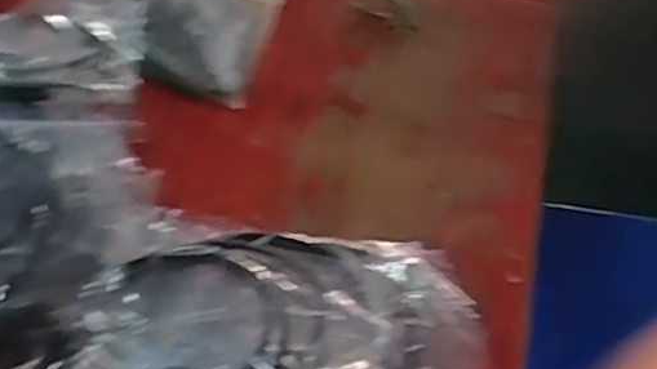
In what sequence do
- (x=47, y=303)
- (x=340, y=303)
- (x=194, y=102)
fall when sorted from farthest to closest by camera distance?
1. (x=194, y=102)
2. (x=340, y=303)
3. (x=47, y=303)

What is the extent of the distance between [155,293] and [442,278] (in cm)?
29.8

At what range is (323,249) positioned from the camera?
785mm

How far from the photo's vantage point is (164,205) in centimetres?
82.4

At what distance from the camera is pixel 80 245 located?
0.712 m

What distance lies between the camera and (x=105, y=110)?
86.7 centimetres

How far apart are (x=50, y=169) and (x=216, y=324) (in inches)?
10.11

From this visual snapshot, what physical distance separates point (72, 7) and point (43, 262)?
18.48 inches

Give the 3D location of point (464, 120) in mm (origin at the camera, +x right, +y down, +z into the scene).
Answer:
(186, -88, 1011)

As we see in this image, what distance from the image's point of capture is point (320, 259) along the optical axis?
2.528 ft

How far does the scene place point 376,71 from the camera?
1.034m

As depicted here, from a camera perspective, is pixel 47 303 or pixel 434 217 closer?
pixel 47 303

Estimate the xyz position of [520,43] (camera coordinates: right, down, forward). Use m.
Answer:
(0.298, -0.219, 1.146)

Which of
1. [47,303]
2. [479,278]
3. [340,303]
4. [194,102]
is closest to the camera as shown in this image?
[47,303]

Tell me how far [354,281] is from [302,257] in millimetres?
61

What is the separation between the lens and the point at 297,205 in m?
0.890

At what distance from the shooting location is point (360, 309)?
0.738 meters

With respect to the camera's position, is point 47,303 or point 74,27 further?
point 74,27

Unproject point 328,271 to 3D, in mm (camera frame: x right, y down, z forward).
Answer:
(0, 92, 763)

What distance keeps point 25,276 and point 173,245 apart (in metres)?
0.151

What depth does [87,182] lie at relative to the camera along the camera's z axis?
0.775 meters

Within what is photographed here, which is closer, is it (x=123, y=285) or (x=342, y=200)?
(x=123, y=285)

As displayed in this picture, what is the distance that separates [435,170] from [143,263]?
398 millimetres
